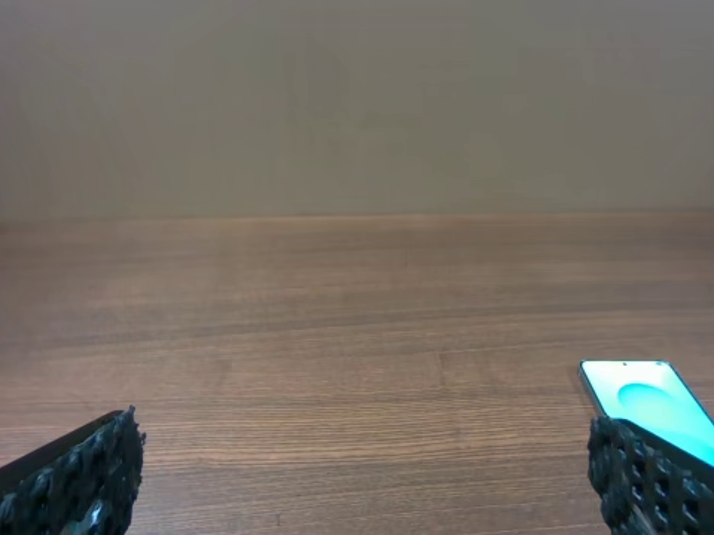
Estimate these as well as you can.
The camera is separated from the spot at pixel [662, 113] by fifty-eight centimetres.
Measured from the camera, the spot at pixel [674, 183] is sixty-two centimetres away.
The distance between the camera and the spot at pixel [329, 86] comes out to fifty-five centimetres.
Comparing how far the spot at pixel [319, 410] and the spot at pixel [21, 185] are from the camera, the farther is the spot at pixel [21, 185].
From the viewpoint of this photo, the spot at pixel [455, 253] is fifty-three centimetres away.
